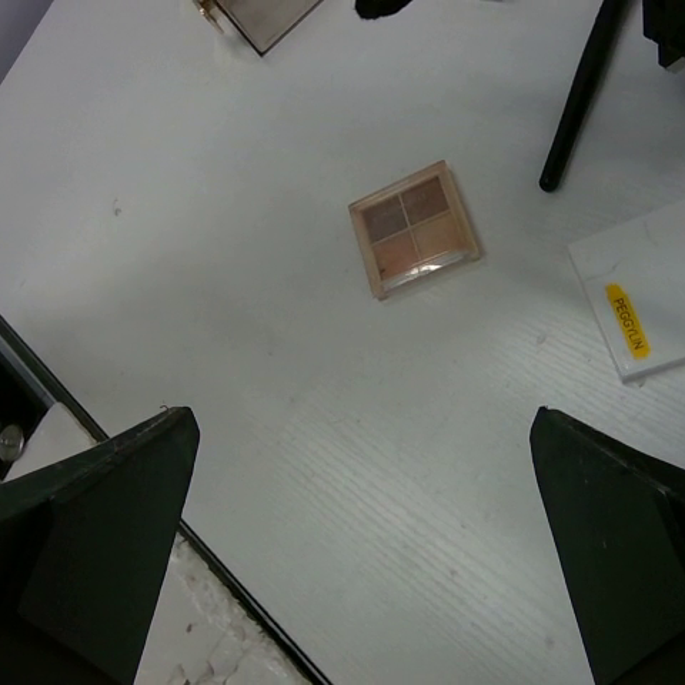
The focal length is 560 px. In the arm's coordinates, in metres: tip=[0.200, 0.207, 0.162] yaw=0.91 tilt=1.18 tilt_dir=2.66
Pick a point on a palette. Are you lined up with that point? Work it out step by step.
Palette: at (414, 231)
Going straight down, the gripper lands at: (493, 462)
Error right in the image ≈ -0.037 m
Error up in the image ≈ 0.137 m
Image right, in the arm's axes = (cos(yaw), sin(yaw)) = (cos(0.91), sin(0.91)) = (0.614, 0.790)
Image up, in the arm's axes = (-sin(yaw), cos(yaw)) = (-0.790, 0.614)
Move = error right · image right + error up · image up = -0.037 · (0.614, 0.790) + 0.137 · (-0.790, 0.614) = (-0.131, 0.055) m
New position = tip + move = (0.200, 0.207) + (-0.131, 0.055) = (0.069, 0.262) m
Length of the move = √((-0.131)² + 0.055²) = 0.142 m
Lined up (within 0.02 m)? 0.142 ≥ 0.02, so no
